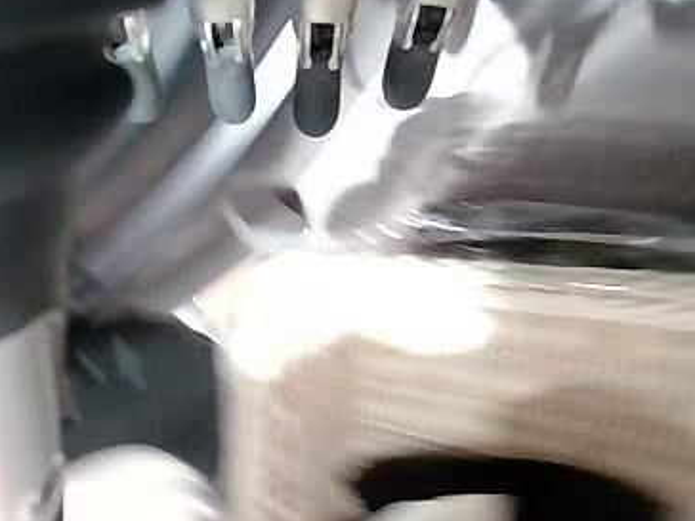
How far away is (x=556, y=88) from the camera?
62.5cm

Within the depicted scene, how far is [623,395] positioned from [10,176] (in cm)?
33.9

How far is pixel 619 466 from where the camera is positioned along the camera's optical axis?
13.61 inches

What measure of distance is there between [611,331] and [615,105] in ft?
1.147

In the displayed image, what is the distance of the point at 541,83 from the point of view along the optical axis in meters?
0.627

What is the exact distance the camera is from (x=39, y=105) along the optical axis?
0.191 ft

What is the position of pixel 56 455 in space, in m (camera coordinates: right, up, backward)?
(-0.049, -0.033, -0.096)

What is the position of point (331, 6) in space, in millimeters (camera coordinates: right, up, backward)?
(-4, 62, -148)

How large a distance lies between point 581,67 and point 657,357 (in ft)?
1.201

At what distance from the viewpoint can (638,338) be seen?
0.332 m

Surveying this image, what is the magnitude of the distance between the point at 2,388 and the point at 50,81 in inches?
1.72

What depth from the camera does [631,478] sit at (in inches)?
13.58

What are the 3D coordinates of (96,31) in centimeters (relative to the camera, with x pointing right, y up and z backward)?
(-2.6, 2.4, -6.0)

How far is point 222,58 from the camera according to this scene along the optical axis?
0.503ft

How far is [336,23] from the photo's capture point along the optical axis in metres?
0.154

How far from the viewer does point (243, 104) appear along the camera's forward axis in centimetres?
16.8
